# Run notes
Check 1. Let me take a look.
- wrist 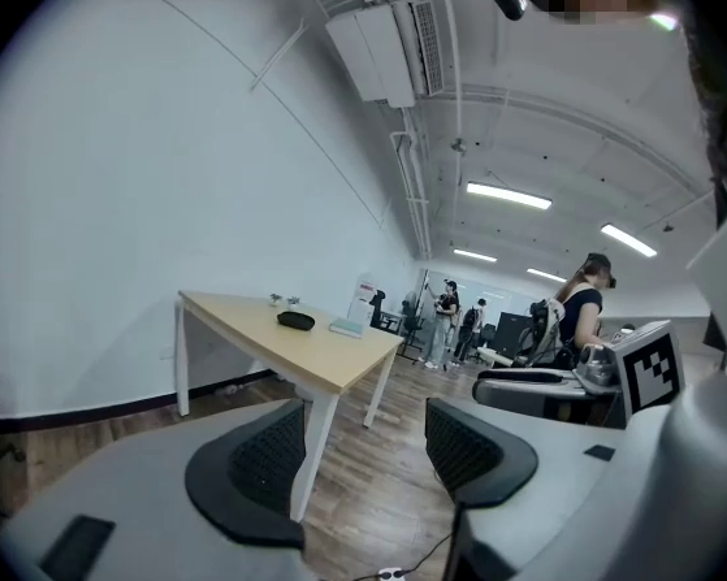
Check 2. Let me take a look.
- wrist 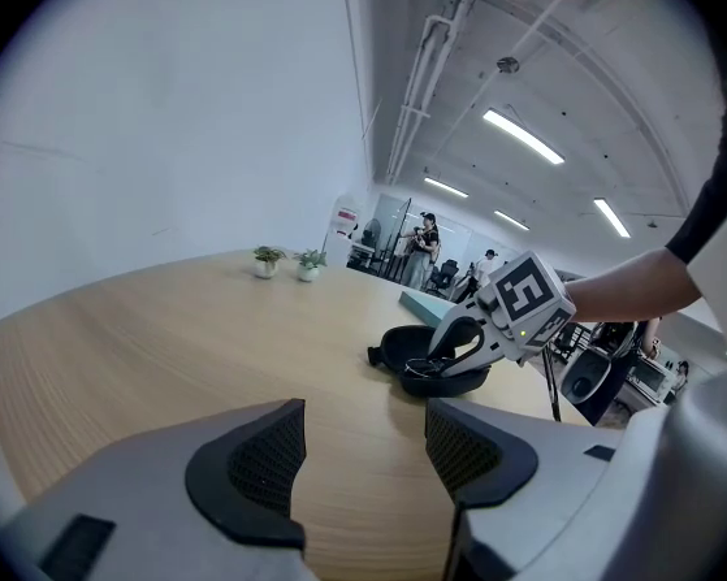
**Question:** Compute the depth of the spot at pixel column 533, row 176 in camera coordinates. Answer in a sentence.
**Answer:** Looking through the camera, the spot at pixel column 533, row 176 is about 10.9 ft away.

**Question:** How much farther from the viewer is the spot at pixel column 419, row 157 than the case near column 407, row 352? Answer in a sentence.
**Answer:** The distance from the camera to the spot at pixel column 419, row 157 exceeds that to the case near column 407, row 352 by 14.1 ft.

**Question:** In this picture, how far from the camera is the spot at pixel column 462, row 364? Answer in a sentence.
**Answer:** The spot at pixel column 462, row 364 sits 0.8 ft from the camera.

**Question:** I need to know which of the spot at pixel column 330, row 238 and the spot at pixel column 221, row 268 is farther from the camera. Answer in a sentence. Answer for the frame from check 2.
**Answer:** Of the spot at pixel column 330, row 238 and the spot at pixel column 221, row 268, the more distant from the viewpoint is the spot at pixel column 330, row 238.

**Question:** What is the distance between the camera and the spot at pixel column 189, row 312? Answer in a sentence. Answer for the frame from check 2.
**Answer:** From the lens, the spot at pixel column 189, row 312 is about 0.8 ft away.

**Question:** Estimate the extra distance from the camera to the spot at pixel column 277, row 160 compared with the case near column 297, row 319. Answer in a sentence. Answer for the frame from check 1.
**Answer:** The depth of the spot at pixel column 277, row 160 exceeds that of the case near column 297, row 319 by 1.3 ft.

